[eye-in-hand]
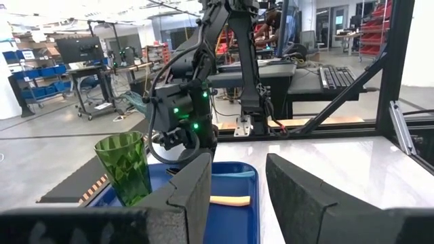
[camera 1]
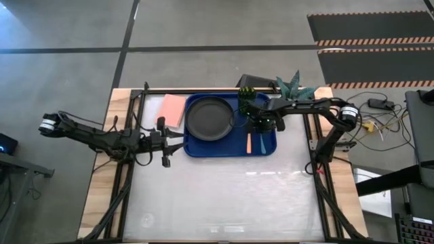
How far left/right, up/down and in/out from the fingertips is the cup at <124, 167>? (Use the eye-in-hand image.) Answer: Go 7.2in left, 6.1in down and 9.9in forward.
